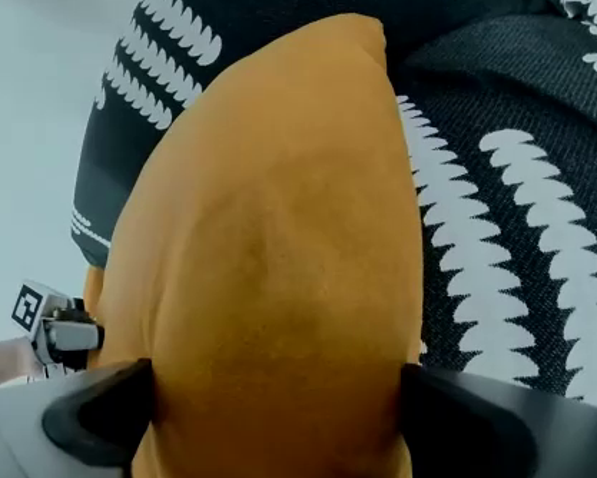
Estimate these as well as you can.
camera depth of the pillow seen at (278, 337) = 8.2 cm.
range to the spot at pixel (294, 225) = 9.9 cm.
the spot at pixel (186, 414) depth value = 7.2 cm.
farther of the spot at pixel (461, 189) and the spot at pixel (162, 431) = The spot at pixel (461, 189).
